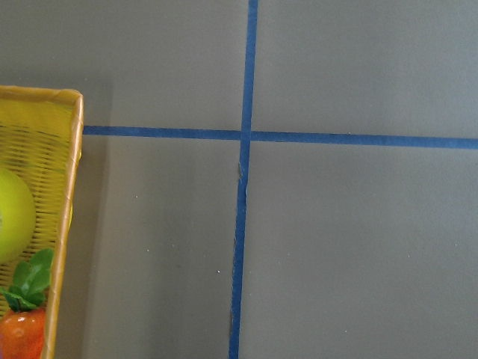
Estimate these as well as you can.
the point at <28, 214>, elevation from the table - 0.018 m
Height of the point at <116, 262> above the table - 0.000 m
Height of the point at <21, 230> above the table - 0.026 m
